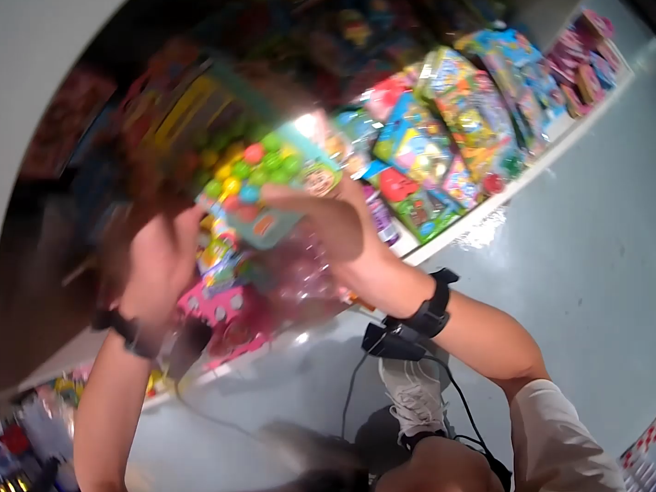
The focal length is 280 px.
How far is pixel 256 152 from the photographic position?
223mm

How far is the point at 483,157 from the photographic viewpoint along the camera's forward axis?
331 millimetres

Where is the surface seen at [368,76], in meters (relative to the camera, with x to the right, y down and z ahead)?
(0.057, -0.214, 0.309)

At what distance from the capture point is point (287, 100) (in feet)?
0.774

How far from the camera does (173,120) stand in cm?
20.7

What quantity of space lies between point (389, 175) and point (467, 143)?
0.116 meters

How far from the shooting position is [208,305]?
18.16 inches

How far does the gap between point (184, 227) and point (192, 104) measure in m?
0.119

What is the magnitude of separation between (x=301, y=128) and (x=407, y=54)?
210 mm

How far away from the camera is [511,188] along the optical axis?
35.5 cm

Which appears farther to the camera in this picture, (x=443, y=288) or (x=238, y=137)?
(x=443, y=288)

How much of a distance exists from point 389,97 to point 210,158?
242 mm

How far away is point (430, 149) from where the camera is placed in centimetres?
34.2

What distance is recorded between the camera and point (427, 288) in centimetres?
24.2

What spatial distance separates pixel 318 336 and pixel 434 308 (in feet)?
1.118

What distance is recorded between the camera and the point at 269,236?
278 mm

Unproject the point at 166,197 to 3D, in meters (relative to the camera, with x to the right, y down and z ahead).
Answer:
(-0.161, -0.050, 0.249)

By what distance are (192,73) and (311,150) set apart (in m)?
0.130

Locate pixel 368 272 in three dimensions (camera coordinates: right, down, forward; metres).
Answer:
(0.034, 0.022, 0.236)
